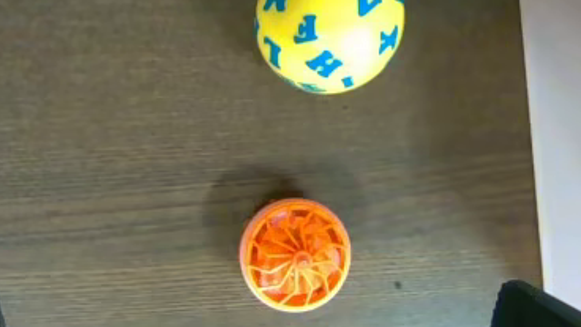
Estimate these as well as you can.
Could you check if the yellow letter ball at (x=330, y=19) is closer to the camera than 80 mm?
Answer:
no
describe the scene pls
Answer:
A dark brown wood-grain surface holds a yellow ball with blue letters, cut off by the top edge, and a round orange object with curved ribs below it. A white strip runs down the right side. Part of something black shows in the bottom right corner.
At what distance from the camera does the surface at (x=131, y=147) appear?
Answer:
249 mm
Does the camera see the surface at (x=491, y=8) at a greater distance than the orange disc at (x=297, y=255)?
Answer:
yes
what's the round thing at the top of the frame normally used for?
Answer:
Playing with, as a toy ball
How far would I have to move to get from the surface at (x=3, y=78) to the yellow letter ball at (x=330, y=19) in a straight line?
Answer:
161 mm
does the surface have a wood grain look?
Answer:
Yes, dark brown wood grain
